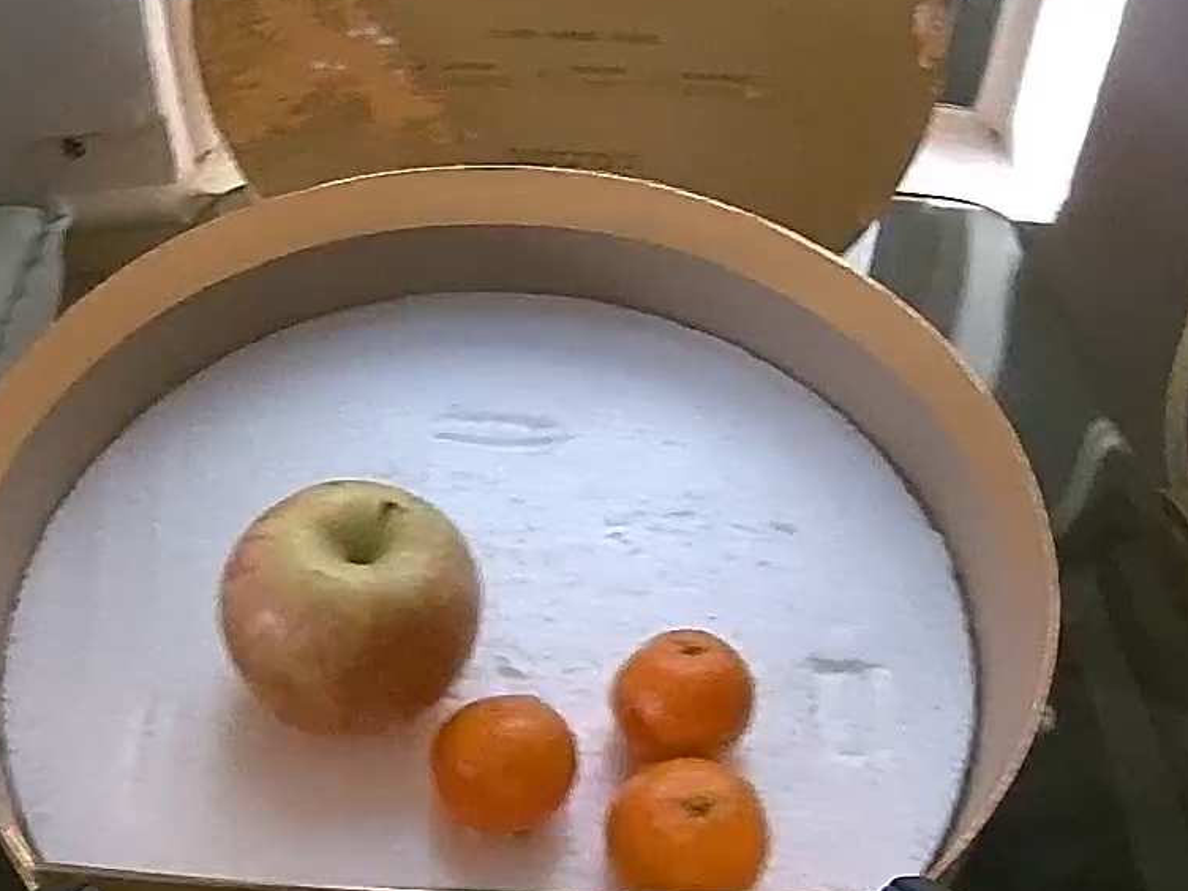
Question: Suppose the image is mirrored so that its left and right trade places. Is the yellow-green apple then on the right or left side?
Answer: Right

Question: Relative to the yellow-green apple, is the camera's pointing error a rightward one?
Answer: Yes

